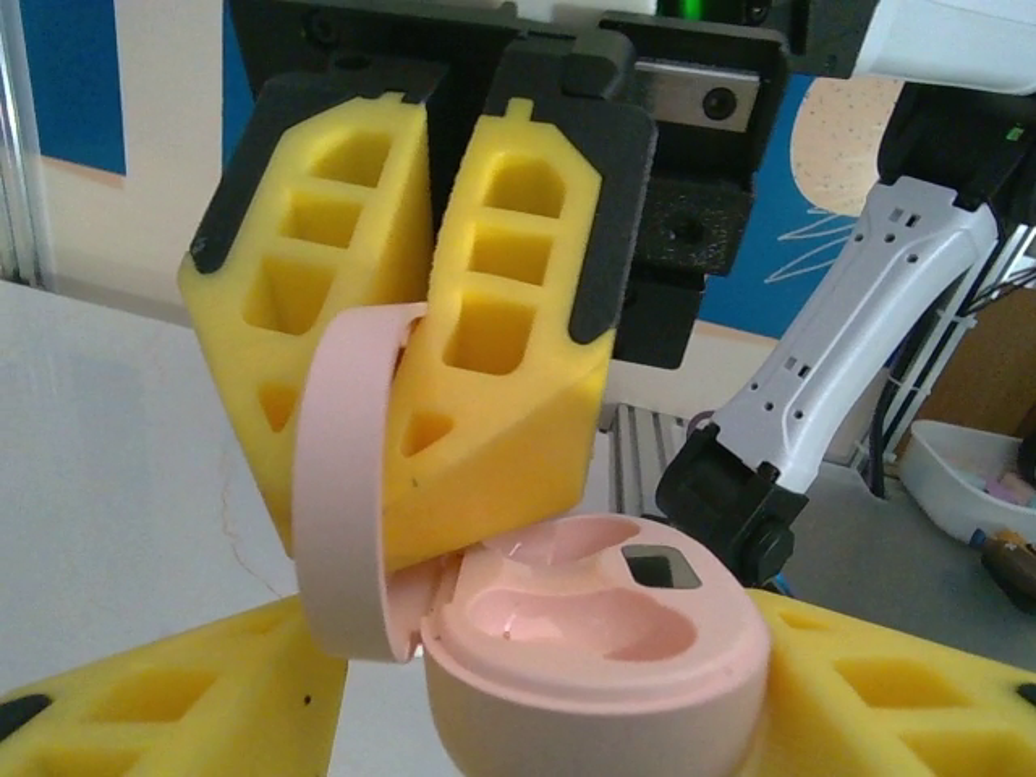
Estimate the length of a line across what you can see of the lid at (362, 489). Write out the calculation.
Actual size ≈ 3.8 cm
Endpoints: (351, 309), (373, 660)
Size in pixels = √((373 − 351)² + (660 − 309)²) = 352 px
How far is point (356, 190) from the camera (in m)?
0.09
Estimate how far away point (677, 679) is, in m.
0.06
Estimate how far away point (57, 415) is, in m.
0.53
